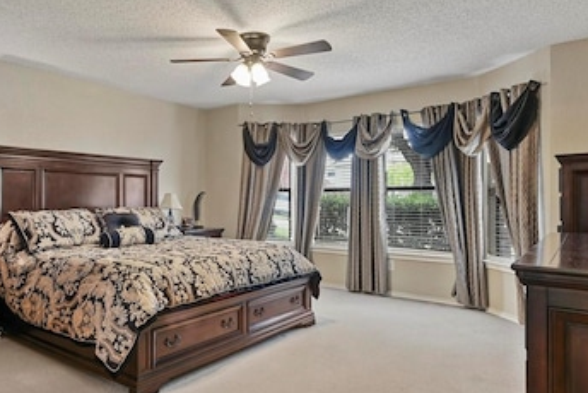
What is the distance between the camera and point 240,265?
12.2 ft

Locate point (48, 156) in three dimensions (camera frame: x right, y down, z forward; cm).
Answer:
(-263, -43, 452)

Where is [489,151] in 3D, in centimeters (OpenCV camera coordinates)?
(196, -47, 526)

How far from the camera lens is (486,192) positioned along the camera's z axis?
18.1 ft

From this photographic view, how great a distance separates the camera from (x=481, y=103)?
5269 mm

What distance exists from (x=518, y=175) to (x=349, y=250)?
209 centimetres

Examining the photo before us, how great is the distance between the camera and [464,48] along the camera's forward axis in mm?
4527

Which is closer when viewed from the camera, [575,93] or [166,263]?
[166,263]

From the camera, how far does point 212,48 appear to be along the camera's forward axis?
408 cm

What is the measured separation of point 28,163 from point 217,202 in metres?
2.93

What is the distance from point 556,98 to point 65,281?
443 centimetres

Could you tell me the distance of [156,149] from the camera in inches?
236

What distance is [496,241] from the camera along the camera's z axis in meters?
5.51

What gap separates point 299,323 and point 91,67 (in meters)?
3.30

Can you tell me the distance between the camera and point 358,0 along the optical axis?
328 centimetres

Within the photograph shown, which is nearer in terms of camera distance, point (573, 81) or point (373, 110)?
point (573, 81)

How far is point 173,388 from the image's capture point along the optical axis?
2909 millimetres

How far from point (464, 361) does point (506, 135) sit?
7.56 feet

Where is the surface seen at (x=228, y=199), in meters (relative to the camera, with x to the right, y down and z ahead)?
(-1.02, 0.04, 6.69)

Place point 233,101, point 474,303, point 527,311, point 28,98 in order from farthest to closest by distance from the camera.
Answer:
point 233,101 > point 474,303 > point 28,98 > point 527,311

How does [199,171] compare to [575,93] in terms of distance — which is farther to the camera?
[199,171]

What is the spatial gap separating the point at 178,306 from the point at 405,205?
3750 millimetres

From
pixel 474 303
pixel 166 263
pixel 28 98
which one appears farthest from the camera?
pixel 474 303
